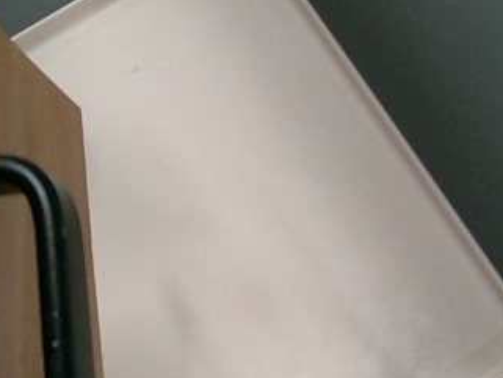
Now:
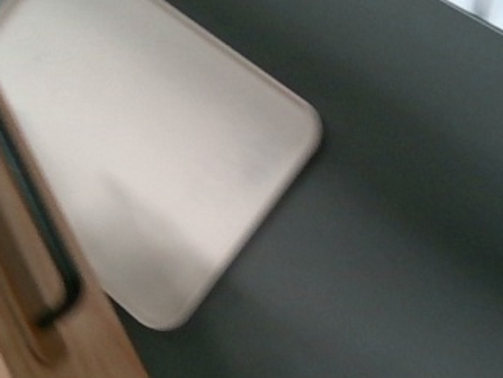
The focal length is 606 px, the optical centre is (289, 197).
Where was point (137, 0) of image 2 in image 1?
[312, 49]
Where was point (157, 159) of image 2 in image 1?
[259, 294]
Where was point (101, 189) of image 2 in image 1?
[157, 302]
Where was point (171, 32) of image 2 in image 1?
[346, 114]
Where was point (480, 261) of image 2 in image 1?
out of view
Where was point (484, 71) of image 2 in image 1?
out of view
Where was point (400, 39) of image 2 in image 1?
out of view
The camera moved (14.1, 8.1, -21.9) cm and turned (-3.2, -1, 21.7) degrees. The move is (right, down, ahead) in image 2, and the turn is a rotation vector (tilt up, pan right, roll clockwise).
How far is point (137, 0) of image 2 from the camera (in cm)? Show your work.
In image 1: (312, 49)
Lens distortion: small
Without the rotation = (312, 49) rotated by (3.2, 1, -21.7) degrees = (259, 13)
Parallax in x = 259 − 137 = 122 px
Pixels from centre = 259 − 289 = -30 px
Depth = (focal length × move right − pixels from centre × move ahead) / parallax = (606 × 14.1 − (-30) × (-21.9)) / 122 = (8544.6 − 657) / 122 = 7887.6 / 122 = 64.7 cm
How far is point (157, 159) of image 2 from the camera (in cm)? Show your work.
In image 1: (259, 294)
Lens distortion: small
Without the rotation = (259, 294) rotated by (3.2, 1, -21.7) degrees = (301, 263)
Parallax in x = 301 − 157 = 144 px
Pixels from centre = 301 − 289 = 12 px
Depth = (focal length × move right − pixels from centre × move ahead) / parallax = (606 × 14.1 − 12 × (-21.9)) / 144 = (8544.6 − (-262.8)) / 144 = 8807.4 / 144 = 61.2 cm
